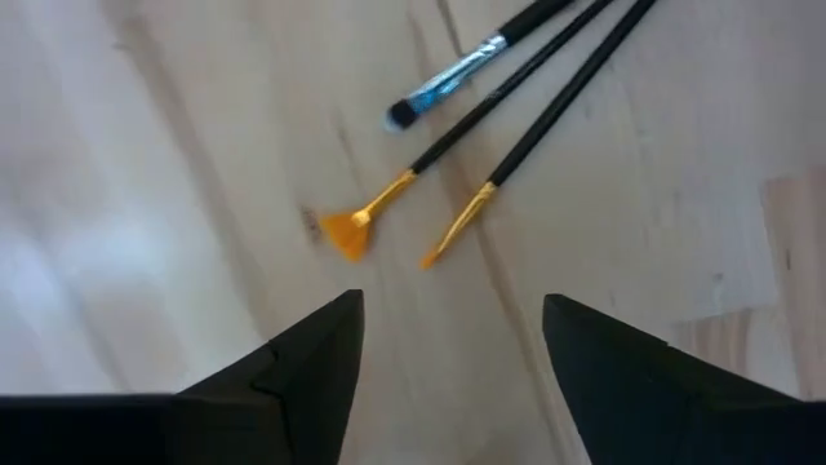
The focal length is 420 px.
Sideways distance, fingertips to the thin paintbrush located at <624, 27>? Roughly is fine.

Right by 6 cm

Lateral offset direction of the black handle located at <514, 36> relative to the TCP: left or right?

Right

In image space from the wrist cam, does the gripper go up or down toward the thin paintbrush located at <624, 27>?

Up

